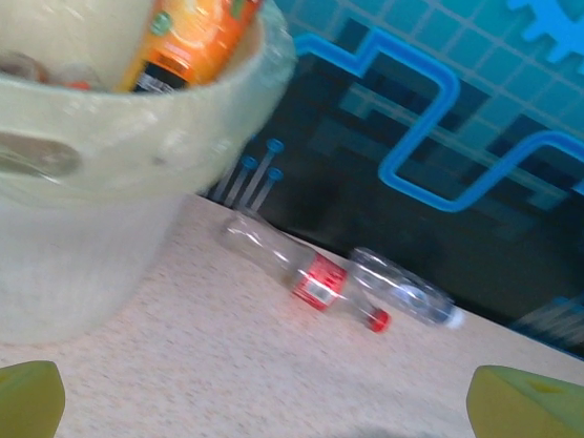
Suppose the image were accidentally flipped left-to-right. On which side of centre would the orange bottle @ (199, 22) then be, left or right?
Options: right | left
right

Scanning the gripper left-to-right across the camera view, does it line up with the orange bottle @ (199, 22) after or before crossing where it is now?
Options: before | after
before

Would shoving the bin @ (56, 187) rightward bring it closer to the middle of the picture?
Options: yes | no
yes

